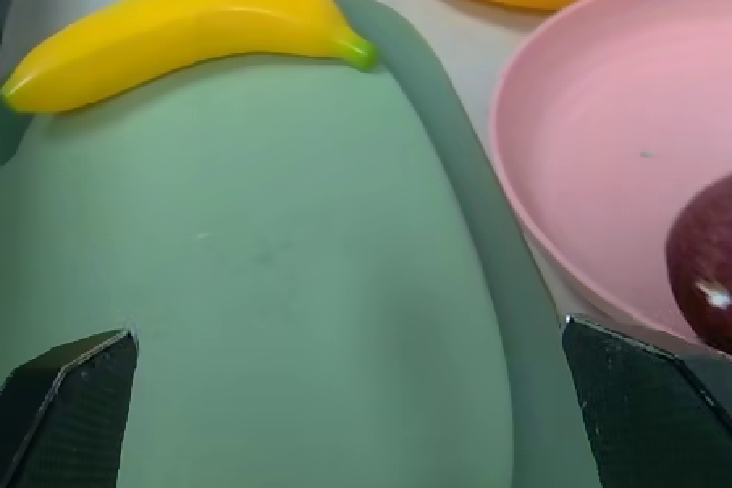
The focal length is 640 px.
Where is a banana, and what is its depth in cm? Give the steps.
Position in the image: (191, 20)
Opposite edges: (27, 57), (342, 13)
Size in the image = √((342 − 27)² + (57 − 13)²) = 318 px
Actual size ≈ 13.8 cm
Depth = focal length × actual size ÷ size in the image = 640 × 13.8 ÷ 318 = 27.8 cm
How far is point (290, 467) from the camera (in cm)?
18.1
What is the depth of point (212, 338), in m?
0.210
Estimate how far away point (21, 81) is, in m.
0.267
